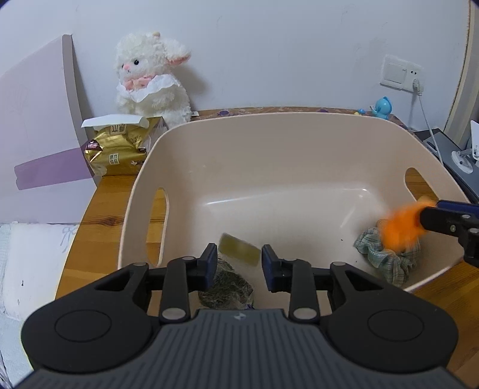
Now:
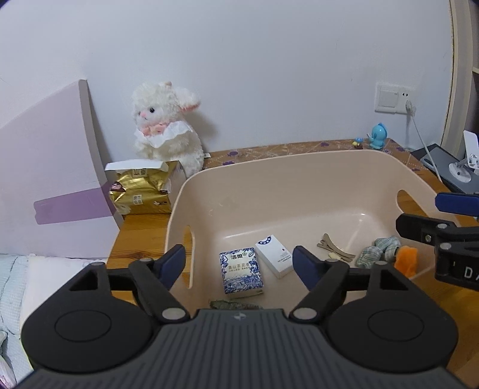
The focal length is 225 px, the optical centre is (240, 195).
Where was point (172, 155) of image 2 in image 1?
[156, 111]
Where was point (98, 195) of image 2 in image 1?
[77, 156]
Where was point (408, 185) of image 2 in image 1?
[419, 163]
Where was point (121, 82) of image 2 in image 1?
[107, 35]
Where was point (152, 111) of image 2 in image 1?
[136, 63]
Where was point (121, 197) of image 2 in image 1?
[97, 157]
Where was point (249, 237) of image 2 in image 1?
[233, 205]
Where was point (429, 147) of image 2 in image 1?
[433, 130]
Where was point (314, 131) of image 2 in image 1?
[313, 96]
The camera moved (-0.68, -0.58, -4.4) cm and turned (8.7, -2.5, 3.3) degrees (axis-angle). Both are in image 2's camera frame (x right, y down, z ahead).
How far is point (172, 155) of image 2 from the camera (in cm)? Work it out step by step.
Match in image 1: (156, 111)
Lens distortion: too large to triangulate
Estimated depth ≈ 44.3 cm
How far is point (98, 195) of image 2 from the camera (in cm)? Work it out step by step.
Match in image 1: (77, 156)
Lens distortion: too large to triangulate
Estimated depth ≈ 51.6 cm
